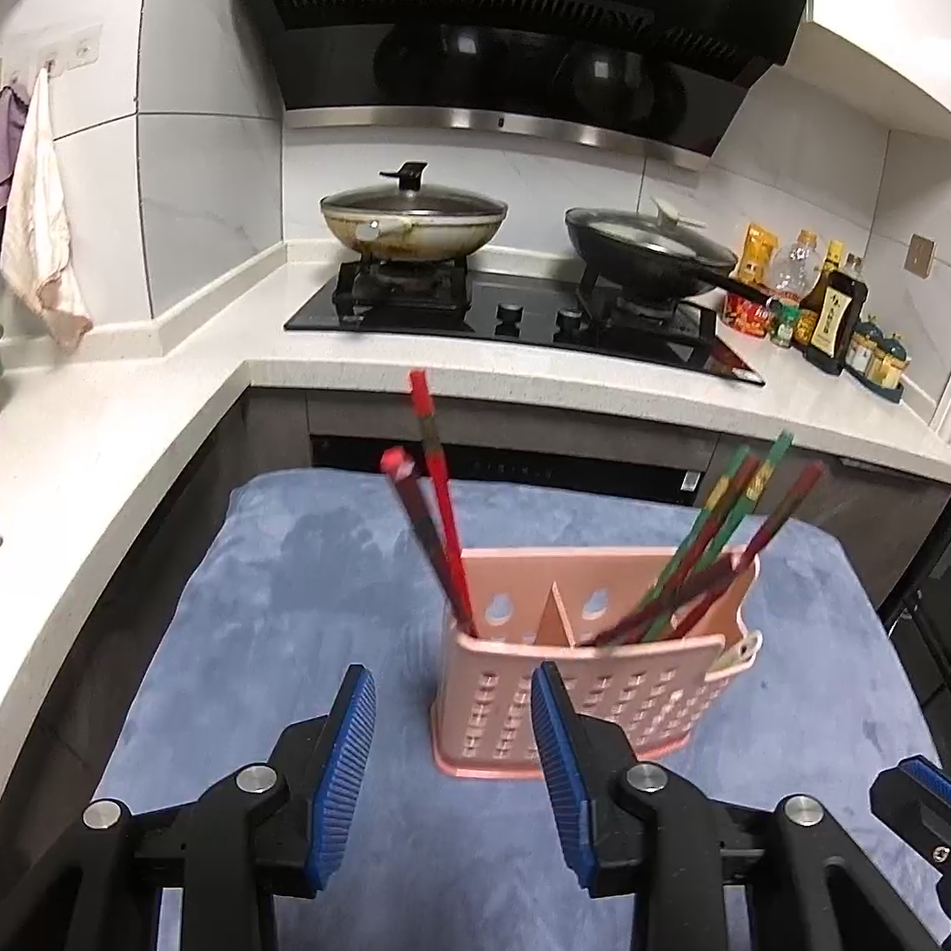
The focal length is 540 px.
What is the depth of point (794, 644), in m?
0.420
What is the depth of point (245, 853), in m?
0.062
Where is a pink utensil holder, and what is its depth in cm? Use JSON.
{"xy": [649, 688], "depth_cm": 26.3}
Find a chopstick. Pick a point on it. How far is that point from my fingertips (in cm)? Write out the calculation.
Where the fingertips would meet: pixel (449, 676), depth ≈ 13.1 cm
Chopstick: pixel (422, 398), depth ≈ 23.5 cm
Forward = object depth - fingertip depth = 23.5 - 13.1 = 10.4 cm
Right of the fingertips ≈ -1.2 cm
Down from the fingertips ≈ -9.7 cm
Straight-line distance = √(forward² + right² + down²) = √(10.4² + (-1.2)² + (-9.7)²) = 14.3 cm
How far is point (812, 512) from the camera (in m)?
0.787
